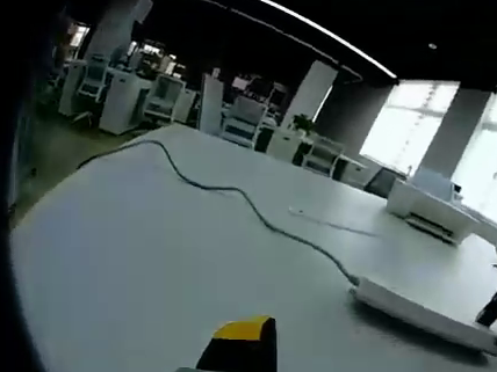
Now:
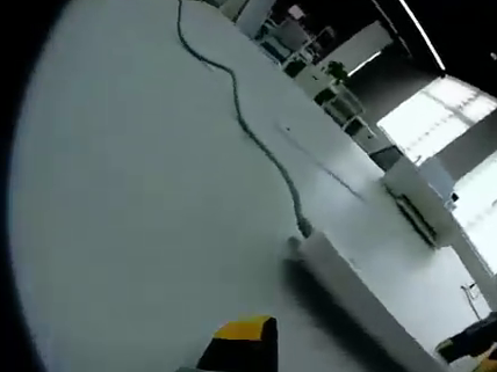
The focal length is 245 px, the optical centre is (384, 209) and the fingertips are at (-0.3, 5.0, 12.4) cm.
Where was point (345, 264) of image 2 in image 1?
[390, 291]
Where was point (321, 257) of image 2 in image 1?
[371, 293]
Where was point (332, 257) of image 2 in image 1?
[381, 290]
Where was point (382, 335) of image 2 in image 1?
[430, 324]
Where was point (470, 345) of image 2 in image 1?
out of view
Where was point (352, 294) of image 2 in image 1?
[401, 307]
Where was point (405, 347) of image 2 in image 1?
[449, 326]
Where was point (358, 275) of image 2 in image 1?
[401, 296]
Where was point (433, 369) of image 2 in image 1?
[474, 334]
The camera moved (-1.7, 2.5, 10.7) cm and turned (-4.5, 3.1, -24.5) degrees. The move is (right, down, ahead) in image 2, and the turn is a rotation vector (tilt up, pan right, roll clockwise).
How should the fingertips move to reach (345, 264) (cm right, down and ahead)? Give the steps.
Match in image 1: (390, 291)
Lens distortion: small
Corrected for the turn = (390, 291) rotated by (4.5, -3.1, 24.5) degrees = (347, 263)
Disparity in x = 347 - 345 = 2 px, too small to triangulate
Depth ≈ 17.8 cm
Right of the camera = (x - centre x) × depth / focal length = (345 - 384) × 17.8 / 245 = -2.8 cm
Down from the camera = (y - centre y) × depth / focal length = (264 - 209) × 17.8 / 245 = 4.0 cm
From the fingertips = (right, down, depth) - fingertips = (-2.8, 4.0, 17.8) - (-0.3, 5.0, 12.4) = (-2.5, -1.0, 5.4) cm
Between the fingers? no
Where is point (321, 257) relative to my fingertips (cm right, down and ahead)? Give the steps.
Match in image 1: (371, 293)
Lens distortion: small
Corrected for the turn = (371, 293) rotated by (4.5, -3.1, 24.5) degrees = (329, 258)
Disparity in x = 329 - 321 = 8 px, too small to triangulate
Depth ≈ 17.8 cm
Right of the camera ≈ -4.8 cm
Down from the camera ≈ 3.7 cm
From the fingertips = (right, down, depth) - fingertips = (-4.8, 3.7, 17.8) - (-0.3, 5.0, 12.4) = (-4.5, -1.3, 5.4) cm
Between the fingers? no
